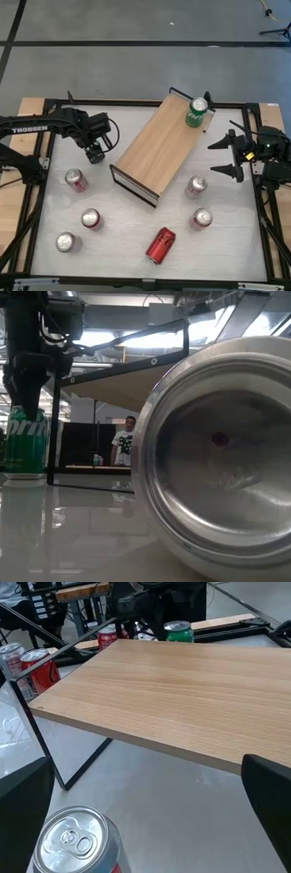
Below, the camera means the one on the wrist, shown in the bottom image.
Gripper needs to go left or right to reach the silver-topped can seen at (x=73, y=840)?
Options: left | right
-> left
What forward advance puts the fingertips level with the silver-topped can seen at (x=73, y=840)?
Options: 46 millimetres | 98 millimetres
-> 46 millimetres
